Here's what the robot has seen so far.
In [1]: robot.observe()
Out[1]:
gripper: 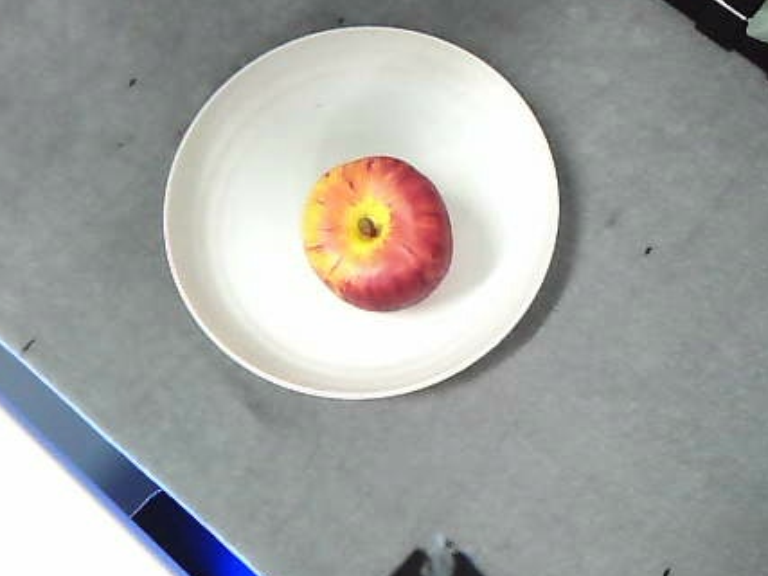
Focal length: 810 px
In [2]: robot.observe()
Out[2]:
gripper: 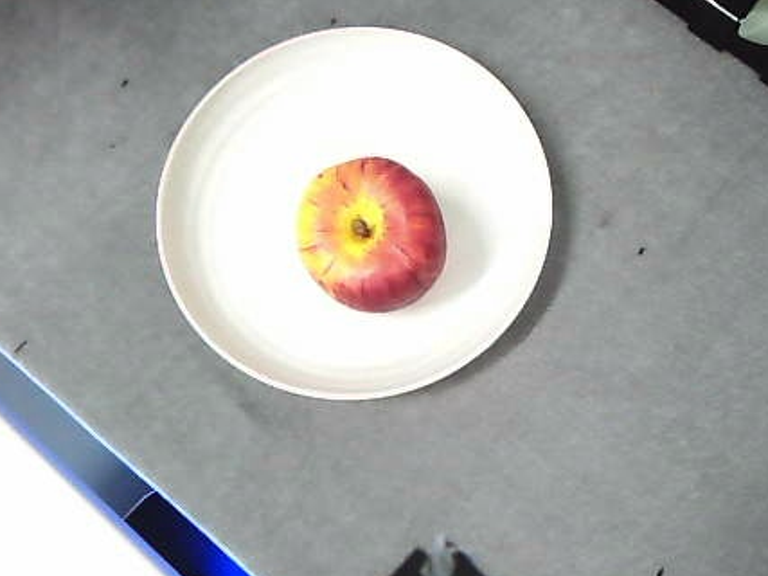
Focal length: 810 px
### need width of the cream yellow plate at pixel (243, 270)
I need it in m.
about 0.201 m

